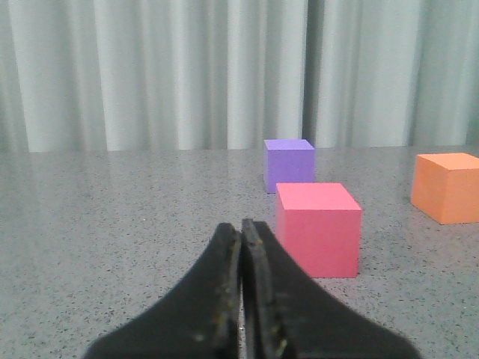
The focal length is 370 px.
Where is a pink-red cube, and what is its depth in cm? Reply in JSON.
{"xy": [318, 216], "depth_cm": 28.7}
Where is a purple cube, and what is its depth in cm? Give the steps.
Location: (288, 157)
Edge pixels: (264, 166), (313, 166)
Size in the image = 313 - 264 = 49 px
Actual size ≈ 6.4 cm
Distance = focal length * actual size / size in the image = 370 * 6.4 / 49 = 48.3 cm
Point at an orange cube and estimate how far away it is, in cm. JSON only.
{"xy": [444, 192], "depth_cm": 39.1}
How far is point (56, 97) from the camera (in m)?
0.689
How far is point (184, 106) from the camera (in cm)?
69.1
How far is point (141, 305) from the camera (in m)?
0.270
